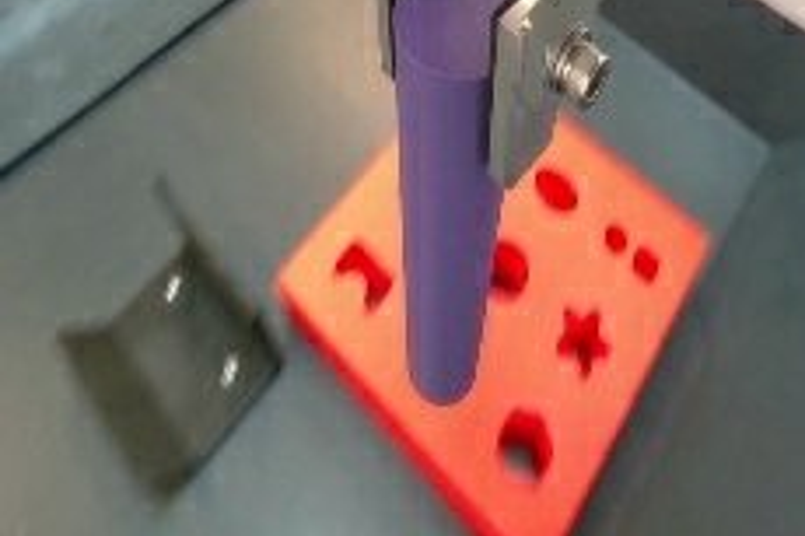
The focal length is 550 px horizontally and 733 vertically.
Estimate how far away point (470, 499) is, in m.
0.331
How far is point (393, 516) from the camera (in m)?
0.372
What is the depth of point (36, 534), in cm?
36.5
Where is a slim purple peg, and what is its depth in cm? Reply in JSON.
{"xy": [442, 19], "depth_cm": 13.1}
